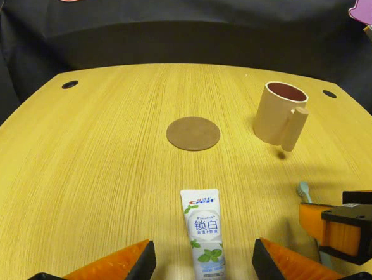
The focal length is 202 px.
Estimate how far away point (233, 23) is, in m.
0.462
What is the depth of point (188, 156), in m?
0.294
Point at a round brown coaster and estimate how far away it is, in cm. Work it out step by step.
Location: (193, 133)
Opposite edges: (166, 133), (220, 133)
Apparent size = 220 - 166 = 54 px
True size ≈ 9.0 cm
Distance = focal length * true size / apparent size = 202 * 9.0 / 54 = 33.7 cm
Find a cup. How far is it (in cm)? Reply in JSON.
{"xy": [280, 113], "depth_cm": 28.3}
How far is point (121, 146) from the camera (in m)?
0.295
